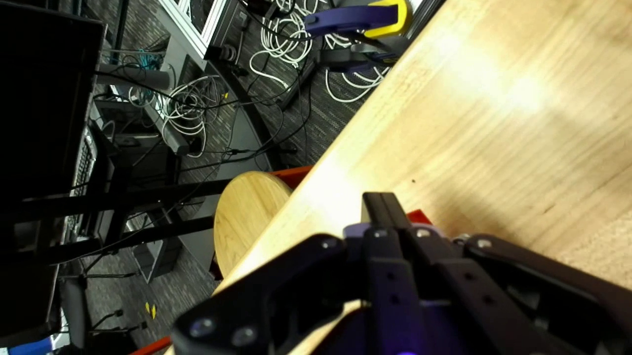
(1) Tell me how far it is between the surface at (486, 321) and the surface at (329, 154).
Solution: Around 185mm.
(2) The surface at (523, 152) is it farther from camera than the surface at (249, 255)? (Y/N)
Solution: N.
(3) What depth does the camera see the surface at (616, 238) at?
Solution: Around 154mm.
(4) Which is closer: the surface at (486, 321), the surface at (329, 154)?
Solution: The surface at (486, 321).
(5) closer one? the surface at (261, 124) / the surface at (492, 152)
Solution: The surface at (492, 152).
